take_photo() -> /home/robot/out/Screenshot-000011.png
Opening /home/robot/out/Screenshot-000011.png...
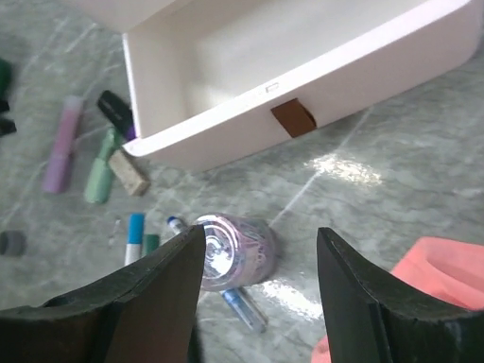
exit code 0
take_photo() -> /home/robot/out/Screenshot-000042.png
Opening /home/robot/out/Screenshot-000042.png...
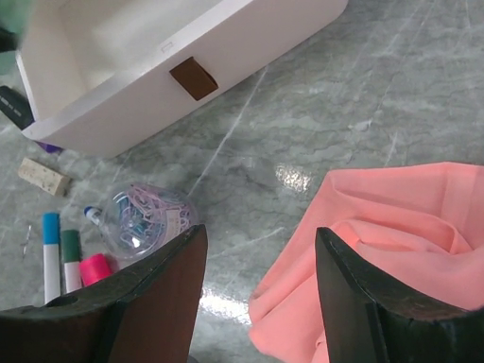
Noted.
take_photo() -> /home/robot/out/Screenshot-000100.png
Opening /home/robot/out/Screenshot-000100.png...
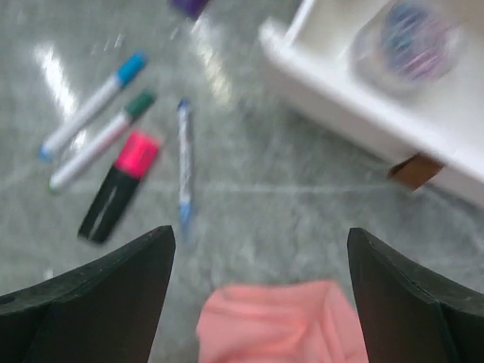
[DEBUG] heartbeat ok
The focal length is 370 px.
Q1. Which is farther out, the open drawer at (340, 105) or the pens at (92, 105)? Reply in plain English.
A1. Comparing the open drawer at (340, 105) with the pens at (92, 105), the object at greater depth is the pens.

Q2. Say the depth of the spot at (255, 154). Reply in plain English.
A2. In camera coordinates, the spot at (255, 154) has a depth of 358 mm.

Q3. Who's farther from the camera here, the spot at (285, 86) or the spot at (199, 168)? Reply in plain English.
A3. Between the spot at (285, 86) and the spot at (199, 168), the more distant from the lens is the spot at (199, 168).

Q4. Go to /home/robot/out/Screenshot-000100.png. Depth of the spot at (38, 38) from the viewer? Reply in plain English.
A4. In camera coordinates, the spot at (38, 38) has a depth of 338 mm.

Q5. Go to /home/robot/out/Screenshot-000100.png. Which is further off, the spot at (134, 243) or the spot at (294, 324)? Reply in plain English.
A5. Of the pair the spot at (134, 243) and the spot at (294, 324), the one farther out is the spot at (294, 324).

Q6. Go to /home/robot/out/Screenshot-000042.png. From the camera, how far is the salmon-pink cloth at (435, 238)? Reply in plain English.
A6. The camera is separated from the salmon-pink cloth at (435, 238) by 236 mm.

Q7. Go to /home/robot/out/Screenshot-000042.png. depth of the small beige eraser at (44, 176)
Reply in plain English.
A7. The z-distance from the camera to the small beige eraser at (44, 176) is 371 mm.

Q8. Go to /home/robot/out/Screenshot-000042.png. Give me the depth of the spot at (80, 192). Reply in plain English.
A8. The spot at (80, 192) sits 368 mm from the camera.

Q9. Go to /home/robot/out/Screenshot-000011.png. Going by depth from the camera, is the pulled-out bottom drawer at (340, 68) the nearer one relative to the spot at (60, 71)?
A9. Yes.

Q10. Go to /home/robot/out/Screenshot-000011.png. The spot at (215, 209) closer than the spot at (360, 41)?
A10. No.

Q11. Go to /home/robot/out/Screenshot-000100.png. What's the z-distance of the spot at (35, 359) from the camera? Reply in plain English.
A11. In camera coordinates, the spot at (35, 359) has a depth of 67 mm.

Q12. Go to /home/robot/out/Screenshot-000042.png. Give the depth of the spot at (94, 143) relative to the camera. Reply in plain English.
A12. The spot at (94, 143) is at a depth of 321 mm.

